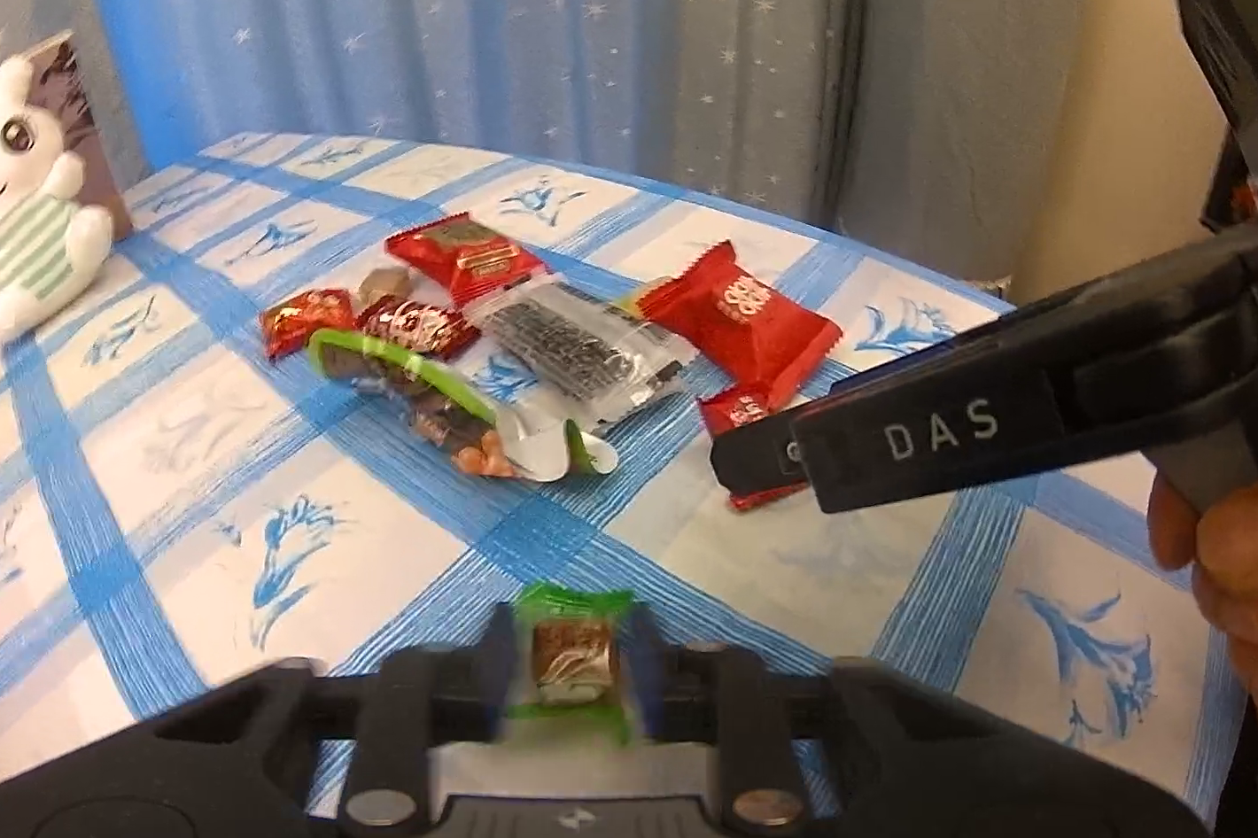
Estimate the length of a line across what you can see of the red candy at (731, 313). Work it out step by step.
Physical size ≈ 6.1 cm
Edge pixels: (682, 275), (809, 374)
Size in the image = √((809 − 682)² + (374 − 275)²) = 161 px
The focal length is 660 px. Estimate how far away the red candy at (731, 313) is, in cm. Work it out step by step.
Distance = focal length × physical size / size in the image = 660 × 6.1 / 161 = 25.0 cm
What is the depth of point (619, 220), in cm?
34.7
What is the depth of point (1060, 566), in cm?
17.0
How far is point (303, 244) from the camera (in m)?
0.353
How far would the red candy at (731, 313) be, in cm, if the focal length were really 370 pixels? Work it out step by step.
Distance = focal length × physical size / size in the image = 370 × 6.1 / 161 = 14.0 cm
